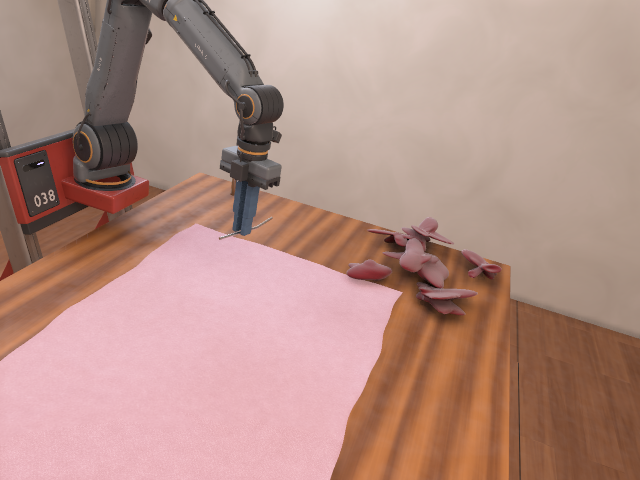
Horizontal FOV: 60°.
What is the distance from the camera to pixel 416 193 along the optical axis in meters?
3.045

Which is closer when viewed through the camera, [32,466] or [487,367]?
[32,466]

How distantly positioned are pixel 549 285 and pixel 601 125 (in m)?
0.885

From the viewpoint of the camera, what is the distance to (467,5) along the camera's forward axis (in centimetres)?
261.7

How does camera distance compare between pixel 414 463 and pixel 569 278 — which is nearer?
pixel 414 463

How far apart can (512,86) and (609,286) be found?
1.178 metres

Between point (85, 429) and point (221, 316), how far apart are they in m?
0.394

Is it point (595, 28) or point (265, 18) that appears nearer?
point (595, 28)

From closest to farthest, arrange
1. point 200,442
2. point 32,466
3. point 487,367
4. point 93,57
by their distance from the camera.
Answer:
point 32,466, point 200,442, point 487,367, point 93,57

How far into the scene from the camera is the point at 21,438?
0.853 meters

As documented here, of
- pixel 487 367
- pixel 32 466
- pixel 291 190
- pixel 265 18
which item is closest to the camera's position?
pixel 32 466

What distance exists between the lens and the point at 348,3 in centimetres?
277.7

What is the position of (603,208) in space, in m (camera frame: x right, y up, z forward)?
(1.426, 0.158, 2.776)

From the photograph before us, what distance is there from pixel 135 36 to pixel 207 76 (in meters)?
1.996

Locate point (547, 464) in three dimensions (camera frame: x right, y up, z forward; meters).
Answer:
(0.837, -0.826, 2.029)

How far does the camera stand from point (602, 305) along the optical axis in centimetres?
296.4

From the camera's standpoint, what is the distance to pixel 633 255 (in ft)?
9.244

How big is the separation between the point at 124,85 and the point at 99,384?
28.22 inches

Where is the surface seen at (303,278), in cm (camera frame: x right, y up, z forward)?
(-4.3, -10.0, 143.4)

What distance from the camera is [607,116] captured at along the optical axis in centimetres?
261.4

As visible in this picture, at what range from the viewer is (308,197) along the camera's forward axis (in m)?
3.258

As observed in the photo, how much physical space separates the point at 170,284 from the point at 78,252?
0.257 m

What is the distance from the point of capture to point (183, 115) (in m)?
3.305
